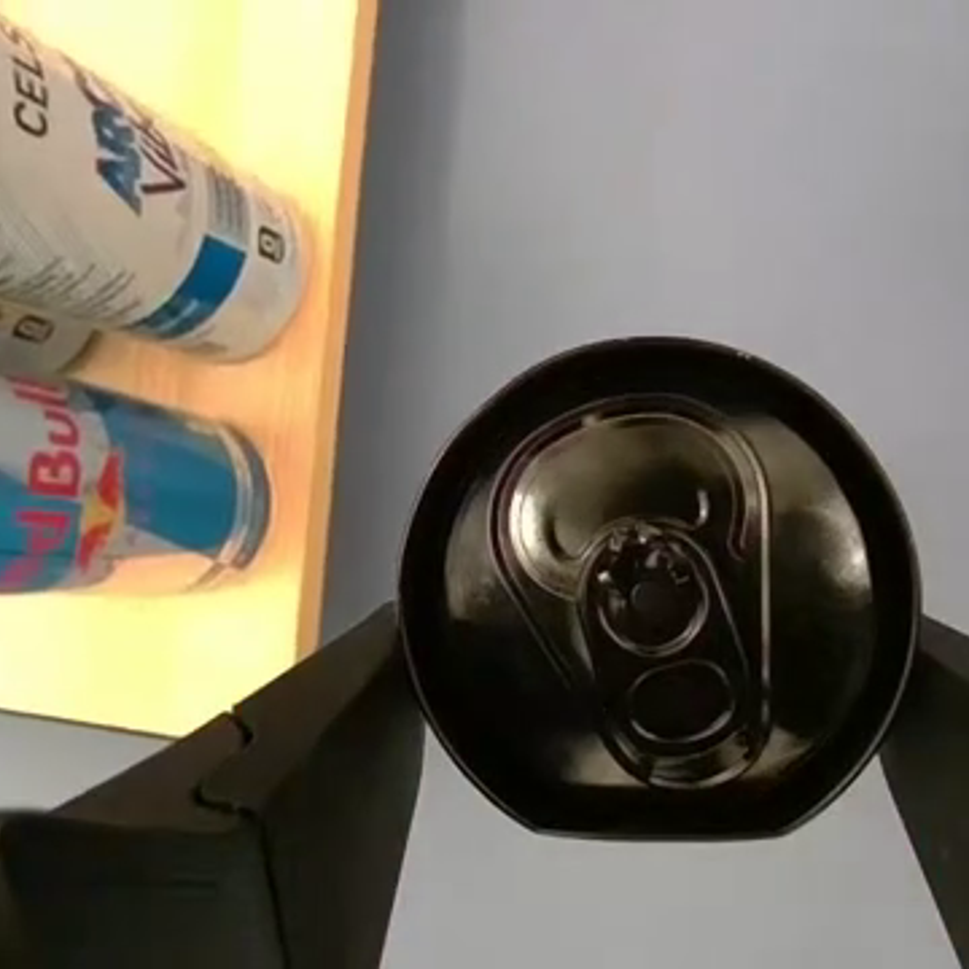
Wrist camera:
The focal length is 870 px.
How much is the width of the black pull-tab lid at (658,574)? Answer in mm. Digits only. 53
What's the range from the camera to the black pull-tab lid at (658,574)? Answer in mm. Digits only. 87
